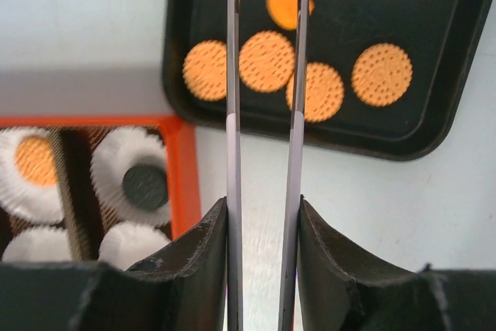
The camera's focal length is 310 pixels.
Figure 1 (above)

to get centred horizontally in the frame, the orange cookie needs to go left.
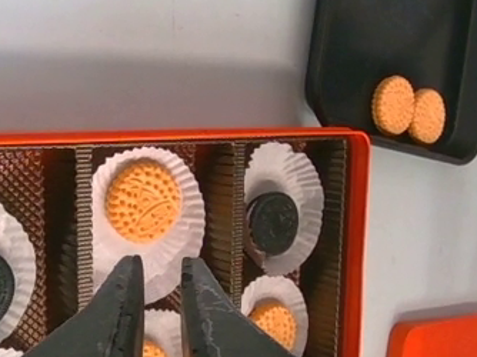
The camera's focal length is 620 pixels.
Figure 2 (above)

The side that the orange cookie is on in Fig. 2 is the left.
